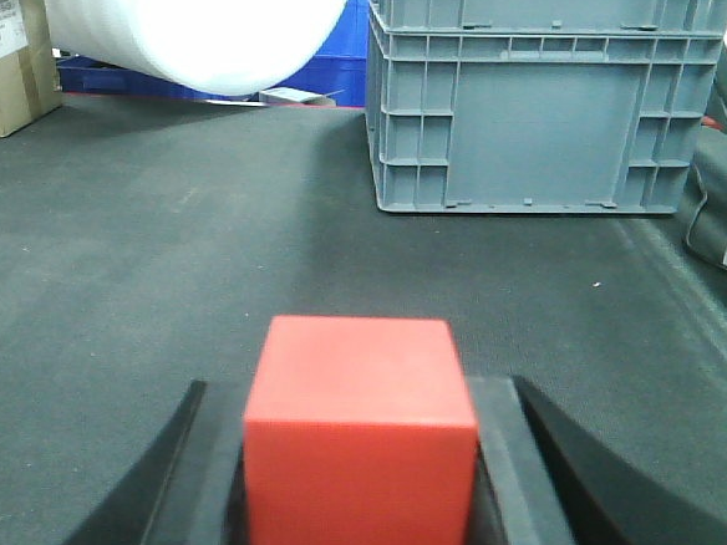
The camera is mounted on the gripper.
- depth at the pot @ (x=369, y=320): not in the image
- grey plastic crate pixel: (x=537, y=92)
